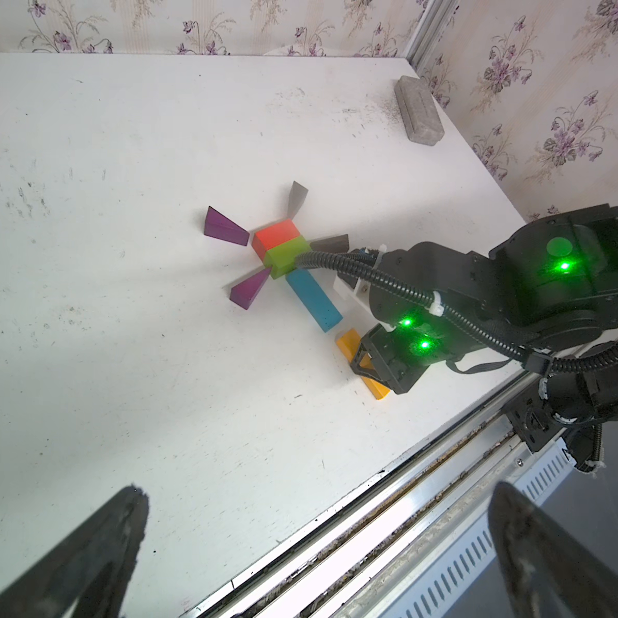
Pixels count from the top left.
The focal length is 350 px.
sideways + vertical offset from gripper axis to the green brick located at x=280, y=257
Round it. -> left by 5cm, down by 7cm
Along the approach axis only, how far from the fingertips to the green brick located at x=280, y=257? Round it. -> 38cm
